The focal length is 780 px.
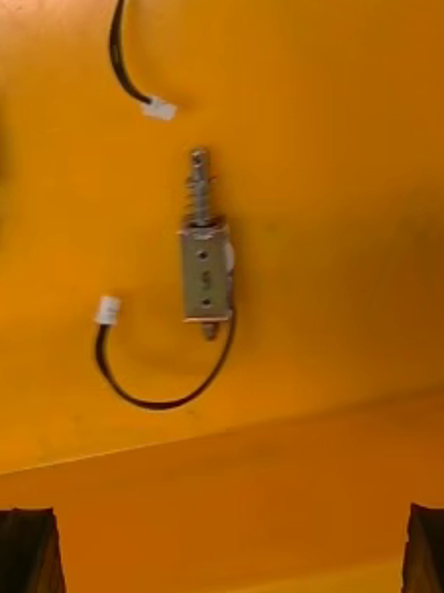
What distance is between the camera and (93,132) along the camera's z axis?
0.23 metres

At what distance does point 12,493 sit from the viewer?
0.904 ft

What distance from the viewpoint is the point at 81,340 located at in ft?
0.85

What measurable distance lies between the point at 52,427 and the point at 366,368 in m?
0.11

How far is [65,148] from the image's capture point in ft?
0.76

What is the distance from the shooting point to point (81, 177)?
236 mm

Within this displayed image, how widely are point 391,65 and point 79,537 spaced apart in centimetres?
17.0

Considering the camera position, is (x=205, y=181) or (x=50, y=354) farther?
(x=50, y=354)

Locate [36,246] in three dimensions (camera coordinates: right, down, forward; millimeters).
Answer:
(-58, -16, 245)

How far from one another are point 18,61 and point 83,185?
0.04m

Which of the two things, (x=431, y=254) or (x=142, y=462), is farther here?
(x=142, y=462)

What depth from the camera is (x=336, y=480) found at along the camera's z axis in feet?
0.80

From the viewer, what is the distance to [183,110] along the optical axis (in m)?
0.23

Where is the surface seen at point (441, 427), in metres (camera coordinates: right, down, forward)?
(0.069, 0.041, 0.253)

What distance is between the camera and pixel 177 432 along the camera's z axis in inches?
10.75

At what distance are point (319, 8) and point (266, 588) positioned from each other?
158 mm

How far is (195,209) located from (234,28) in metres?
0.05

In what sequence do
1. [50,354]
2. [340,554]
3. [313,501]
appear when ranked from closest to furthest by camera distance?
[340,554], [313,501], [50,354]

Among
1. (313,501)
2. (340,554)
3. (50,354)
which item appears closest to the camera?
(340,554)

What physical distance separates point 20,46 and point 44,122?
24mm

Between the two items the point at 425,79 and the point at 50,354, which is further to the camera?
the point at 50,354

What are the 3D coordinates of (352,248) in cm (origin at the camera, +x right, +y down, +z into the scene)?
(4.1, -1.5, 24.4)

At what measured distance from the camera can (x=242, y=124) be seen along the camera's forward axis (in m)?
0.23
